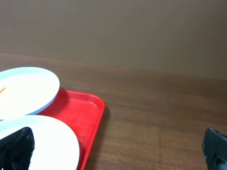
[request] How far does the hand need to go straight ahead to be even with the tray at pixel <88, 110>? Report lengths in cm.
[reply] ~24.9 centimetres.
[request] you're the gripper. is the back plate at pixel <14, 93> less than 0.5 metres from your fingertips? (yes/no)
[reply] Yes.
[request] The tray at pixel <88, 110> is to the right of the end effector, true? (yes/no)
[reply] No.
